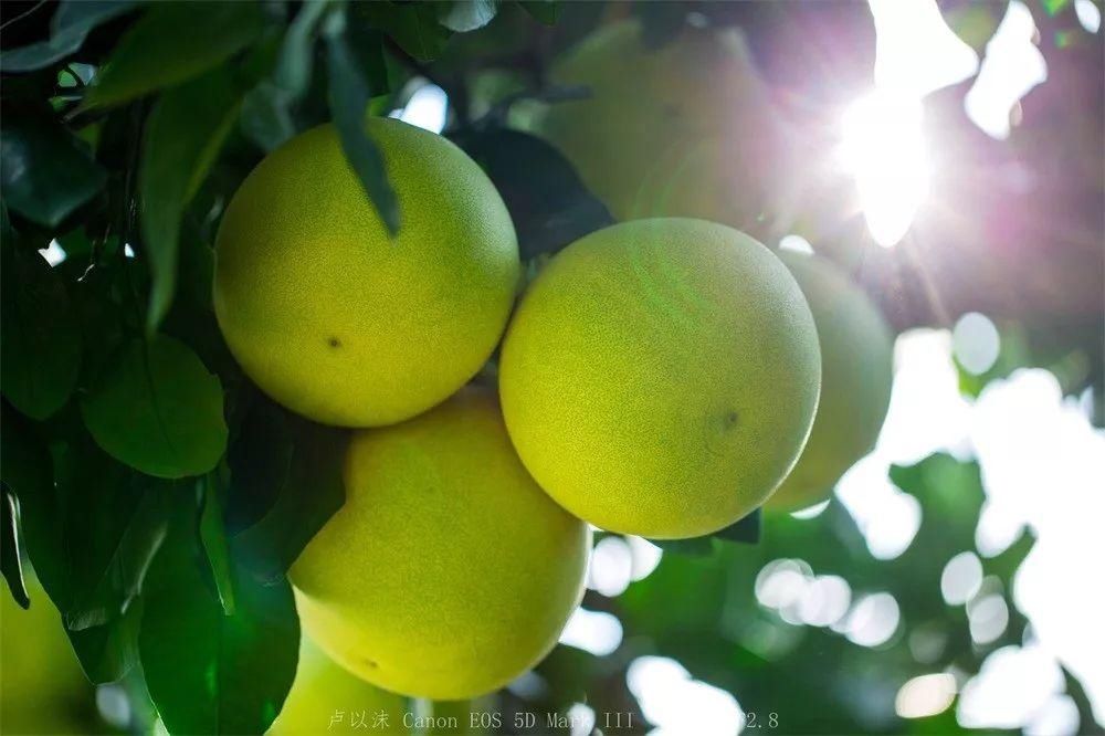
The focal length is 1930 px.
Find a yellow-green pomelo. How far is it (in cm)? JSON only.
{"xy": [661, 377], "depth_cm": 92.8}
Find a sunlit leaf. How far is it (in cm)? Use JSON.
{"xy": [158, 410], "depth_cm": 88.1}
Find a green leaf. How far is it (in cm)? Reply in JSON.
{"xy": [178, 170], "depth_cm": 76.7}
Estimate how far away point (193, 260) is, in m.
0.895
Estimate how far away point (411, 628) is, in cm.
102.5
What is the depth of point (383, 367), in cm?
95.2
